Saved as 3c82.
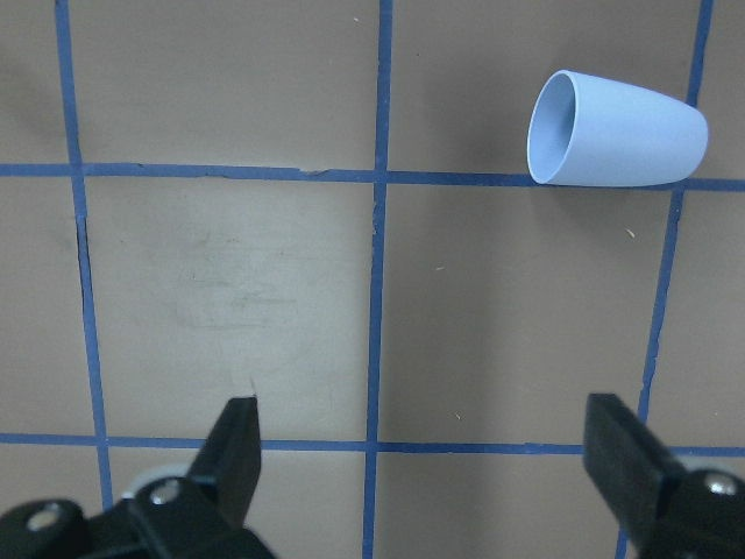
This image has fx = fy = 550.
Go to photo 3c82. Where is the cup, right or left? right
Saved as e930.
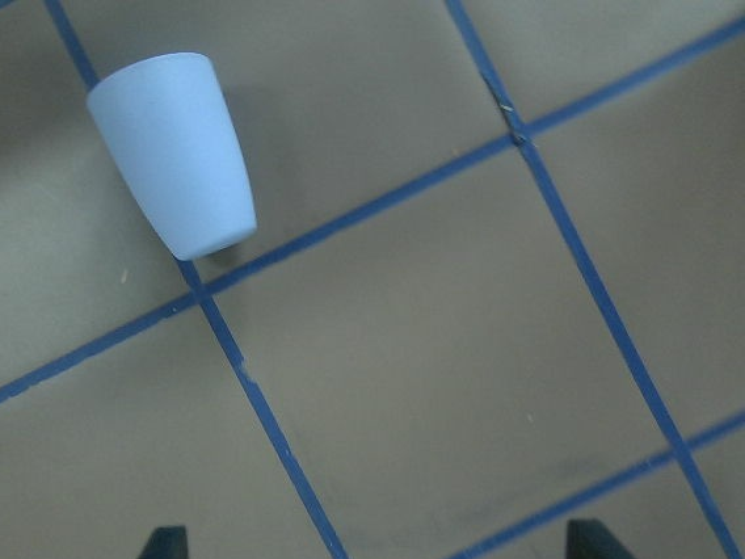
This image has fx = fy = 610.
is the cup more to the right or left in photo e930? left
